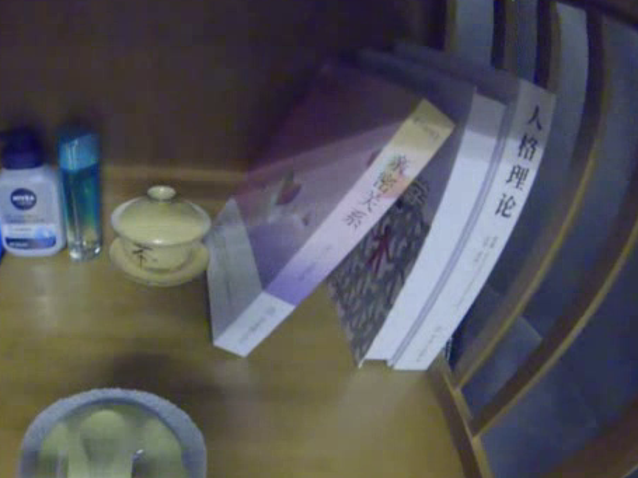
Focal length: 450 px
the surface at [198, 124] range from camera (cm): 37
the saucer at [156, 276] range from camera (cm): 35
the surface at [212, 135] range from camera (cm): 38
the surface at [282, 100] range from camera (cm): 37
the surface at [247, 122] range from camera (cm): 38
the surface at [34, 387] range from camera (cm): 24
